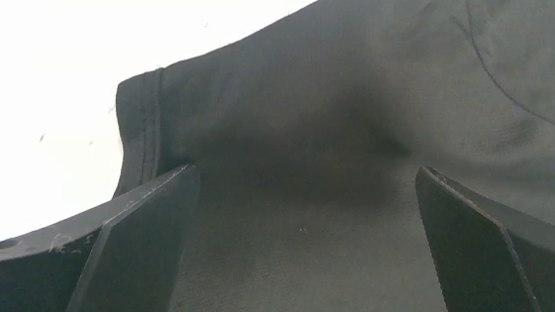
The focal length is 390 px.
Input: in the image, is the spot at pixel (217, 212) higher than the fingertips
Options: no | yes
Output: no
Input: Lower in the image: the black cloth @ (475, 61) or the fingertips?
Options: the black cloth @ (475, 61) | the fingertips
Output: the fingertips
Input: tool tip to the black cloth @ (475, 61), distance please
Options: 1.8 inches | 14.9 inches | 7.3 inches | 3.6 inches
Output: 3.6 inches
